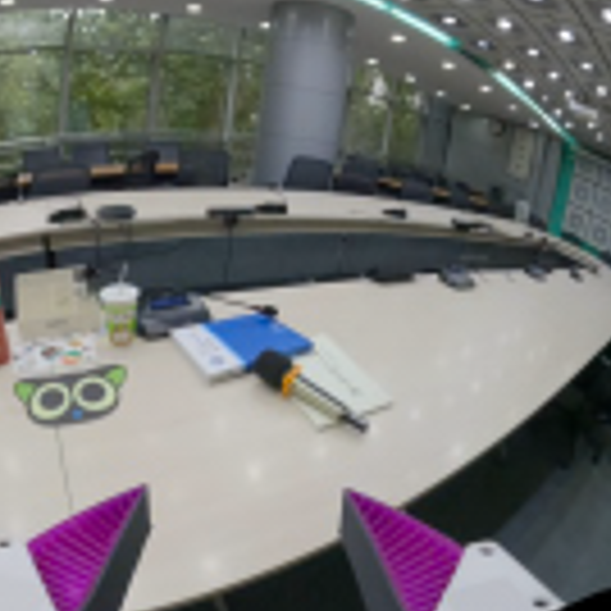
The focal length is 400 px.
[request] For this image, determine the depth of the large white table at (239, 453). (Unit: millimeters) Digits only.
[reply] 655
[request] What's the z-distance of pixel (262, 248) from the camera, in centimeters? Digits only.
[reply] 266.4
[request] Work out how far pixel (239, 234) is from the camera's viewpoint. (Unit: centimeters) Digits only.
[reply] 240.8
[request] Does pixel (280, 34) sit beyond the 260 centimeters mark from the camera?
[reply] yep
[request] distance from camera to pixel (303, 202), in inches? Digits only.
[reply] 116.1
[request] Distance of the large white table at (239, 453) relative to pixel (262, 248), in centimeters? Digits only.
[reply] 211.7
